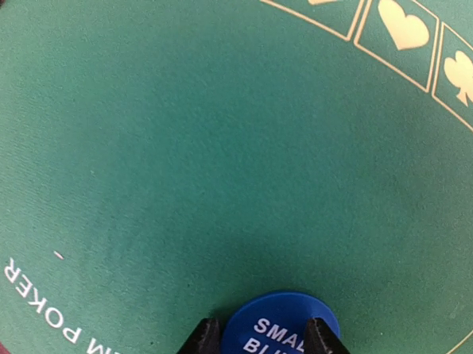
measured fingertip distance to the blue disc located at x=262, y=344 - 0.5 centimeters.
